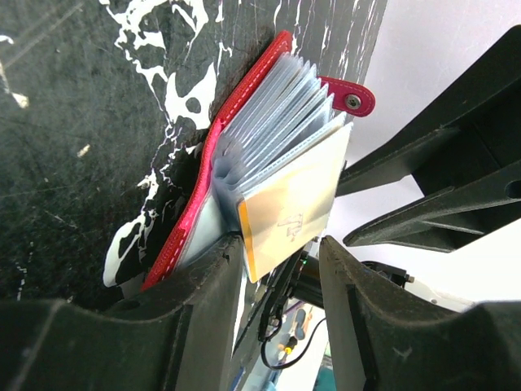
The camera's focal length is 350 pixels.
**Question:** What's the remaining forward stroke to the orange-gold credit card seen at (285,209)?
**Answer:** 11 mm

